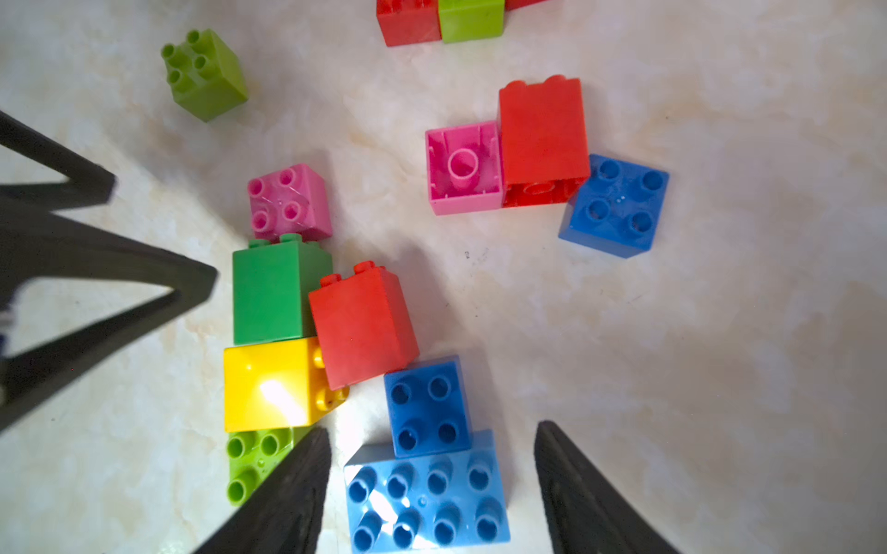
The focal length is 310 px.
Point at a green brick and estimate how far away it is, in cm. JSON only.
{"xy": [271, 293], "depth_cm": 13.6}
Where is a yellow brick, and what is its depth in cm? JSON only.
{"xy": [269, 384], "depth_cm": 13.1}
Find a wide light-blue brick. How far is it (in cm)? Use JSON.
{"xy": [428, 498], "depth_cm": 12.7}
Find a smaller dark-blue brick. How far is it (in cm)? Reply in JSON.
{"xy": [428, 407], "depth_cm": 13.0}
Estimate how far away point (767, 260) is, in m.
0.134
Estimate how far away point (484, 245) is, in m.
0.153
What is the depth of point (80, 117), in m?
0.204
